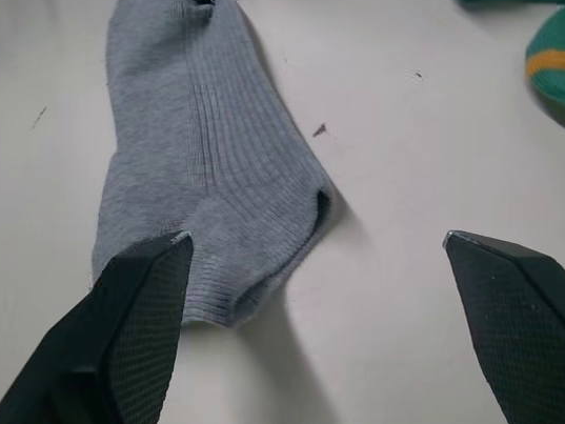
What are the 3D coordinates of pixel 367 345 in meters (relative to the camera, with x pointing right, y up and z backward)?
(0.024, -0.038, -0.118)

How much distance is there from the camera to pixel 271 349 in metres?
0.124

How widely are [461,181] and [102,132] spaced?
0.518ft

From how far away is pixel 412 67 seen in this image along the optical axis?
0.161 m

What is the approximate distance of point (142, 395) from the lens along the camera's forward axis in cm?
7.1

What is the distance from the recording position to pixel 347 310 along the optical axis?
0.408 ft

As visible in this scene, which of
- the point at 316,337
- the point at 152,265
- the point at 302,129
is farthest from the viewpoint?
the point at 302,129

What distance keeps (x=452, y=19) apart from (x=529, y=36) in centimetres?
3.1

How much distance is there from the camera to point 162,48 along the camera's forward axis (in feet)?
0.659

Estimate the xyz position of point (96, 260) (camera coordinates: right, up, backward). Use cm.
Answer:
(-6.8, -1.8, -15.0)

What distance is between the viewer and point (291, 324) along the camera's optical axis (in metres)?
0.126

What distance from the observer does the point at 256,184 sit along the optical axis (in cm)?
14.7

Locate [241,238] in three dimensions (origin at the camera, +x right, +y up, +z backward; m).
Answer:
(-0.014, -0.009, -0.137)

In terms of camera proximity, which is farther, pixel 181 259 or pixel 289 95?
pixel 289 95

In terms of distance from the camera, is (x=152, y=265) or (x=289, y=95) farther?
(x=289, y=95)

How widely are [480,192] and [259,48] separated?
0.384ft

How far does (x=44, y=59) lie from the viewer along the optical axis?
238 mm

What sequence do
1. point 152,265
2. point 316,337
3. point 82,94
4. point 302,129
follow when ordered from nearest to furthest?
point 152,265 < point 316,337 < point 302,129 < point 82,94

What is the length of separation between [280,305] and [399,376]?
0.131 ft

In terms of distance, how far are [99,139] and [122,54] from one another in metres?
0.049

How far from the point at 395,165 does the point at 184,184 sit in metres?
0.077

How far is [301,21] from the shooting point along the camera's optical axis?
0.628 feet

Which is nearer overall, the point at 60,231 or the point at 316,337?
the point at 316,337
